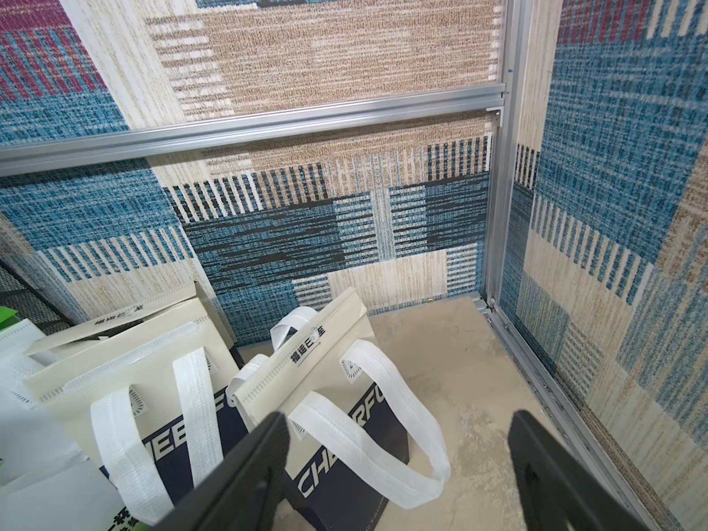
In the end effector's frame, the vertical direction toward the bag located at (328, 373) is down.
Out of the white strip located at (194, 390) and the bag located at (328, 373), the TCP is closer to the bag.
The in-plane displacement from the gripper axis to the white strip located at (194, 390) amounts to 184 millimetres to the left and 127 millimetres down.
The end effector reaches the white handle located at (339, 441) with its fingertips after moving 46 millimetres to the left, 129 millimetres down and 85 millimetres forward.
